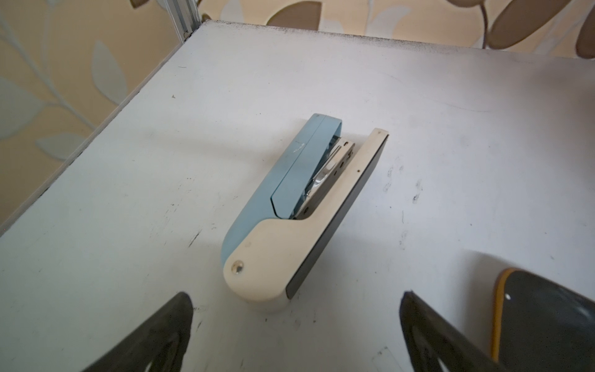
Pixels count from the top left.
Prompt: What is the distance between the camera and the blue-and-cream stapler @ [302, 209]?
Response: About 132 mm

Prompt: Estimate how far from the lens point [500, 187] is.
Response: About 184 mm

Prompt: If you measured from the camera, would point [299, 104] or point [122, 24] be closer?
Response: Point [299, 104]

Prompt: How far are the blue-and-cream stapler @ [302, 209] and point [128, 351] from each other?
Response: About 94 mm

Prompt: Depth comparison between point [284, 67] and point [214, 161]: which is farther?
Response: Point [284, 67]

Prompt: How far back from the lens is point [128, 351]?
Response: About 62 mm

